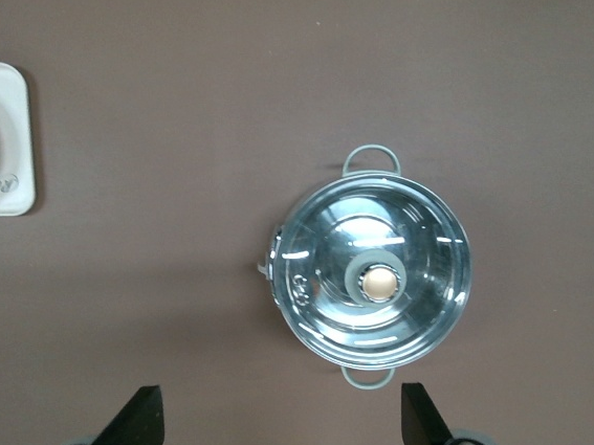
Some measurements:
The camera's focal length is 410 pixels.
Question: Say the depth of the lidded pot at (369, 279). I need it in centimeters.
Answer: It's 44.3 centimeters away.

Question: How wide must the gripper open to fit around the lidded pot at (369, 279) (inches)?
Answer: That'd be about 9.8 inches.

